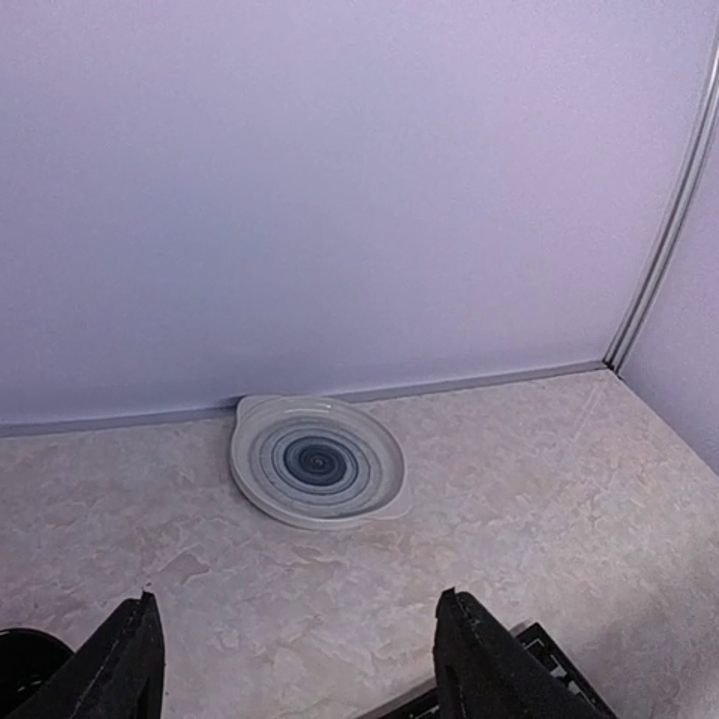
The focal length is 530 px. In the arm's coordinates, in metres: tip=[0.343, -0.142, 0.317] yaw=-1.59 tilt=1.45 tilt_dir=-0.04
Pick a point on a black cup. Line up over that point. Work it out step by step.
Black cup: at (11, 662)
Going straight down, the gripper lands: below the picture
Offset right in the picture ≈ -0.156 m
Offset up in the picture ≈ 0.075 m
Picture right, in the arm's axes = (cos(yaw), sin(yaw)) = (cos(-1.59), sin(-1.59)) = (-0.019, -1.000)
Picture up, in the arm's axes = (-sin(yaw), cos(yaw)) = (1.000, -0.019)
Move = offset right × picture right + offset up × picture up = -0.156 × (-0.019, -1.000) + 0.075 × (1.000, -0.019) = (0.078, 0.155) m
Goal = tip + move = (0.343, -0.142) + (0.078, 0.155) = (0.421, 0.013) m
Distance to move = √(0.078² + 0.155²) = 0.174 m
Already lined up (within 0.02 m)? 0.174 ≥ 0.02, so no
